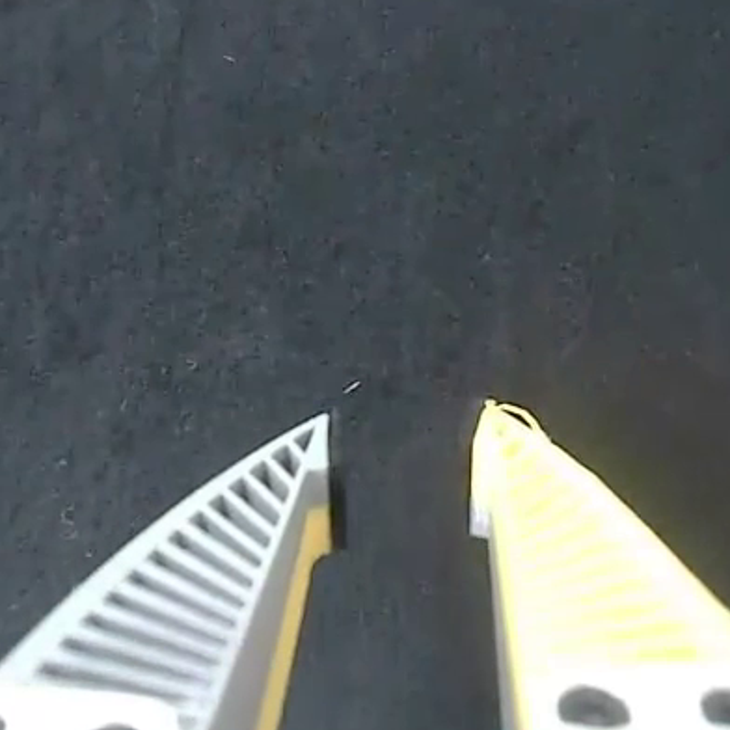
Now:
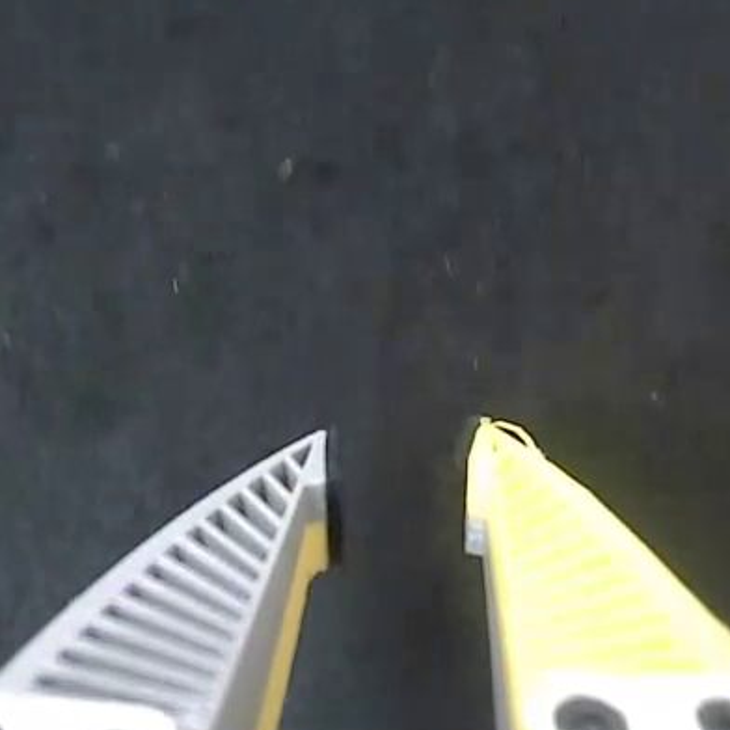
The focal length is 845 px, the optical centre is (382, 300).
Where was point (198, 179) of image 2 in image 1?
[266, 404]
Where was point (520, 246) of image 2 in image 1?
hidden
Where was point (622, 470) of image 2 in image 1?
hidden
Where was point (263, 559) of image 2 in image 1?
on the gripper
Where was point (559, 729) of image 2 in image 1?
on the gripper
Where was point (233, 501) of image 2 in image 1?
on the gripper
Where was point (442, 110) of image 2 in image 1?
[492, 346]
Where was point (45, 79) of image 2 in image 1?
[131, 303]
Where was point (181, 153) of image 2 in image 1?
[251, 378]
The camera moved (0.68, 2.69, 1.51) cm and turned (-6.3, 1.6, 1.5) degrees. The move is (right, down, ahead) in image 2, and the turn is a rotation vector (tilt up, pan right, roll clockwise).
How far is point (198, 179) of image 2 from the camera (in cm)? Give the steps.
Same point in image 1: (266, 404)
Lens distortion: small
With the camera's turn undone = (266, 404) rotated by (6.3, -1.6, -1.5) degrees = (244, 314)
Shift in y = 314 - 179 = 135 px
Pixels from centre = 314 - 300 = 14 px
Depth = (focal length * move down - pixels from centre * move ahead) / shift = (845 * 2.69 - 14 * 1.51) / 135 = (2273.05 - 21.14) / 135 = 2251.91 / 135 = 16.7 cm
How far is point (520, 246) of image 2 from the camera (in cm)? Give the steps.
Same point in image 1: hidden, so can't triangulate
Depth ~ 16.0 cm
